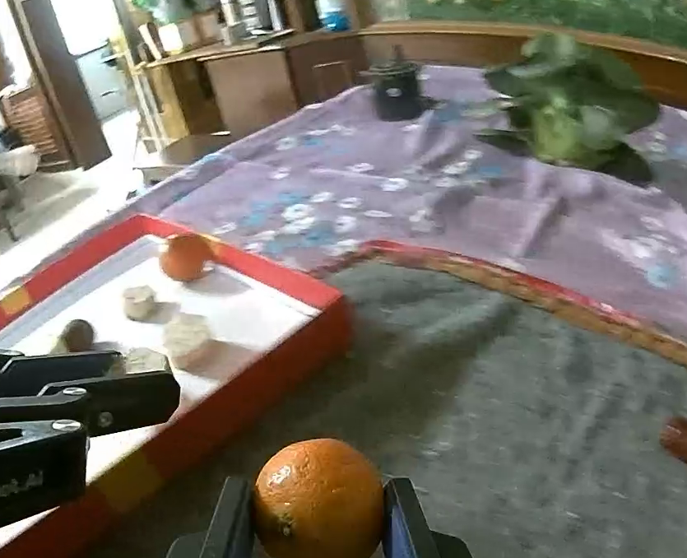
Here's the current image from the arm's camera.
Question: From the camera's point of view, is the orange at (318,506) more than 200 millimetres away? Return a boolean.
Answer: False

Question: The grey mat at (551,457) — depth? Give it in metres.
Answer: 0.193 metres.

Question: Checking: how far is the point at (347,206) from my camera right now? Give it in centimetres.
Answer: 41.7 centimetres.

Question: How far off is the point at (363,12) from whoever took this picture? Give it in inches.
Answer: 57.7 inches.

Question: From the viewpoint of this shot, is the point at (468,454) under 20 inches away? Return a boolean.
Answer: True

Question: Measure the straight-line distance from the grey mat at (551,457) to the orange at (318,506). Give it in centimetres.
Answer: 13.4 centimetres.

